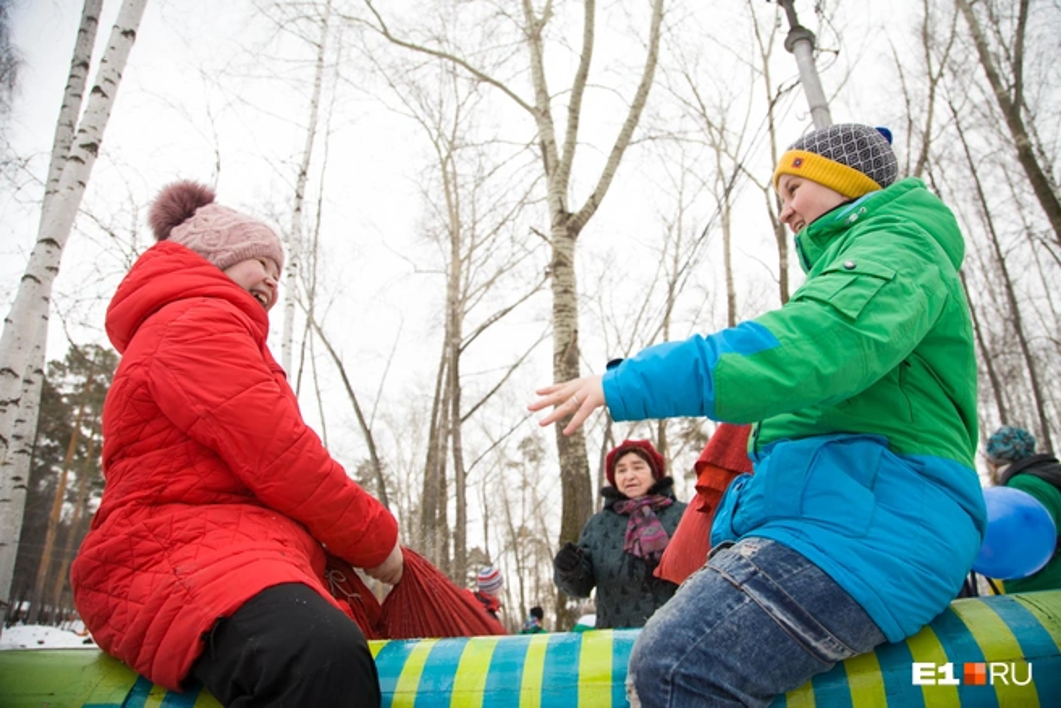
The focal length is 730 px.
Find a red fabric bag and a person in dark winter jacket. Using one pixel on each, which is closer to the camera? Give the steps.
Red fabric bag: pixel (705, 501), depth ≈ 166.9 cm
Person in dark winter jacket: pixel (625, 540), depth ≈ 285.2 cm
Compare the depths: 166.9 < 285.2
Answer: red fabric bag
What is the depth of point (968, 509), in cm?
124.0
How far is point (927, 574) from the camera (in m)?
1.164
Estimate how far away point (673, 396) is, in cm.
108.5
